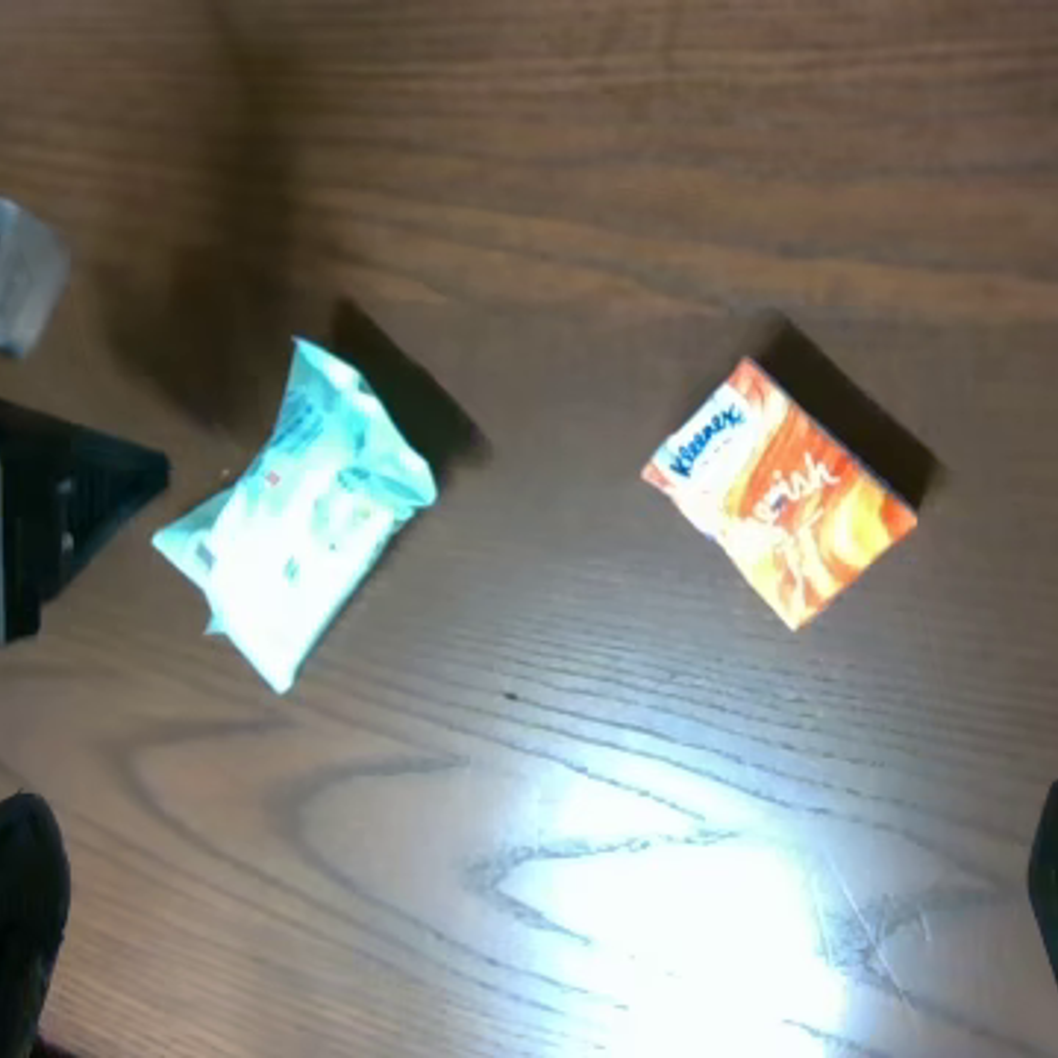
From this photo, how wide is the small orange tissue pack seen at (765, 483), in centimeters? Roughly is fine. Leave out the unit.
5

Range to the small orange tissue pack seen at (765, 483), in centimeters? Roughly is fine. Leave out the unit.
29

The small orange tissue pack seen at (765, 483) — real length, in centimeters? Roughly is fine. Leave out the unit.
7

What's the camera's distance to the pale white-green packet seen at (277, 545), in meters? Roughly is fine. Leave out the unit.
0.37

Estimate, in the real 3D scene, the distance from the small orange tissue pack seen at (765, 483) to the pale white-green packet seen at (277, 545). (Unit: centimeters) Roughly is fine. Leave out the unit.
19

